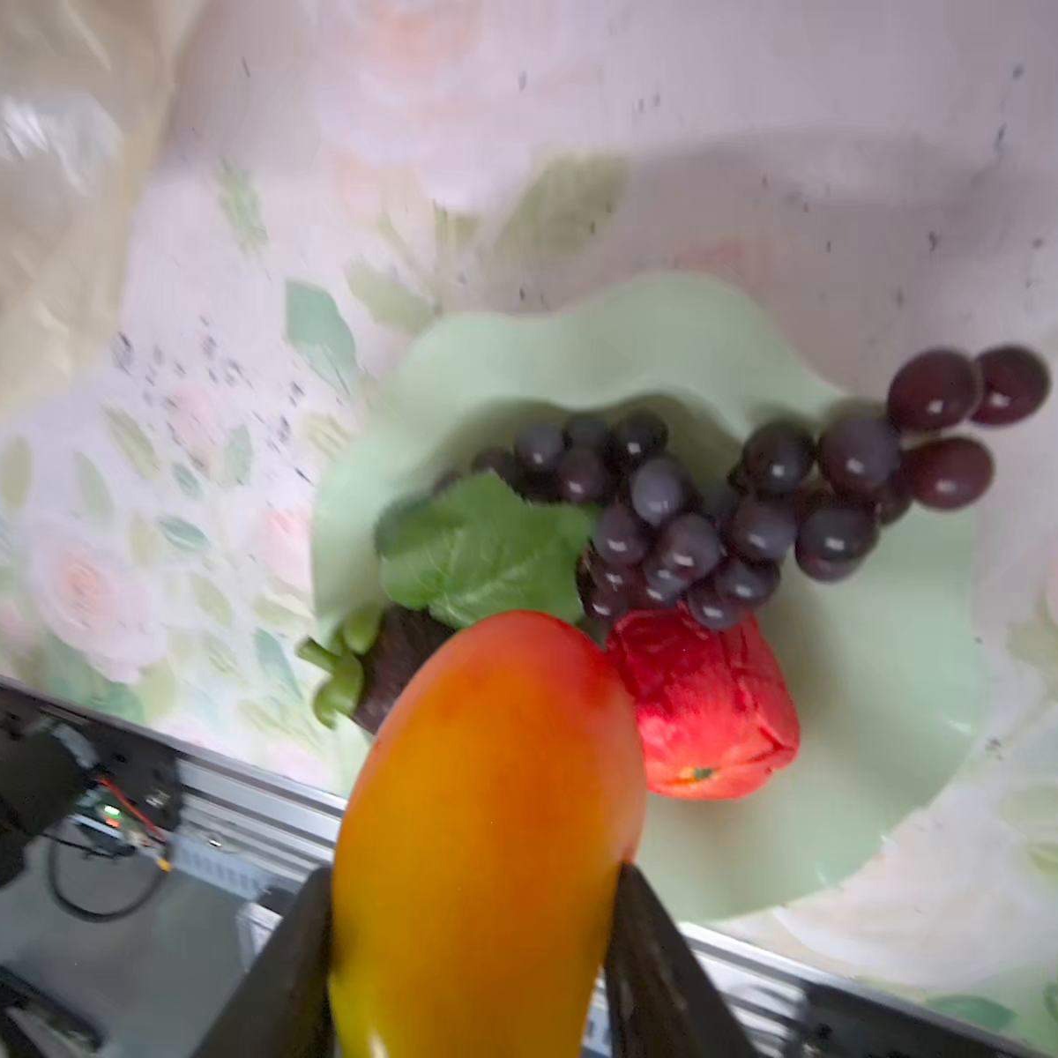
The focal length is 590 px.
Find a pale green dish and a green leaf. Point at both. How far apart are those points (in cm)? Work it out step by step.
Pale green dish: at (670, 343), depth ≈ 17.7 cm
Green leaf: at (482, 556), depth ≈ 20.5 cm
Gap in the image plane ≈ 8.2 cm
Depth gap = 20.5 − 17.7 = 2.8 cm
Straight-line distance = √(gap in the image plane² + depth gap²) = √(8.2² + 2.8²) = 8.7 cm
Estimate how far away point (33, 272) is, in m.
0.175
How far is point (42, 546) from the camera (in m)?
0.392
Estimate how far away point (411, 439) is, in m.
0.215
